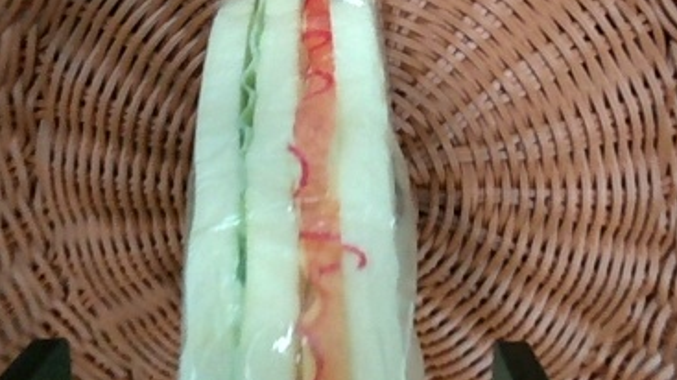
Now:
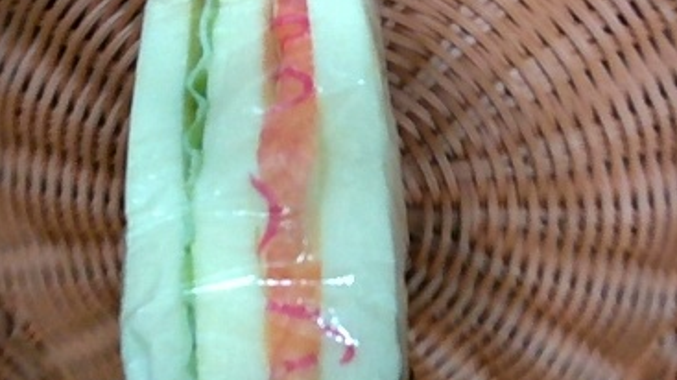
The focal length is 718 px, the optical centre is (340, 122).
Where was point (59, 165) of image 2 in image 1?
[116, 149]
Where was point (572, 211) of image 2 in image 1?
[557, 191]
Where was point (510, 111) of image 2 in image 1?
[504, 105]
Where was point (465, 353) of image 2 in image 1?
[465, 314]
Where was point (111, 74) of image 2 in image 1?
[165, 72]
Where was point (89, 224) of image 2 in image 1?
[141, 201]
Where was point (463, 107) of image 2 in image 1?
[465, 102]
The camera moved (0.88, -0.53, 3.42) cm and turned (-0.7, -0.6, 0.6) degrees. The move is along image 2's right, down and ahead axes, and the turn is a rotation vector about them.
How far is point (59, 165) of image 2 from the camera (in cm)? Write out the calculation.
In image 1: (116, 149)
Lens distortion: small
With the camera's turn undone = (116, 149) rotated by (0.7, 0.6, -0.6) degrees = (125, 142)
Shift in x = 125 - 59 = 66 px
Pixels from centre = 125 - 340 = -215 px
Depth = (focal length * move right - pixels from centre * move ahead) / shift = (718 * 0.88 - (-215) * 3.42) / 66 = (631.84 - (-735.3)) / 66 = 1367.14 / 66 = 20.7 cm
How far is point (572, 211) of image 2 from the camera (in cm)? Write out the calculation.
In image 1: (557, 191)
Lens distortion: small
With the camera's turn undone = (557, 191) rotated by (0.7, 0.6, -0.6) degrees = (566, 180)
Shift in y = 180 - 211 = -31 px
Pixels from centre = 180 - 122 = 58 px
Depth = (focal length * move down - pixels from centre * move ahead) / shift = (718 * (-0.53) - 58 * 3.42) / (-31) = (-380.54 - 198.36) / (-31) = -578.9 / (-31) = 18.7 cm
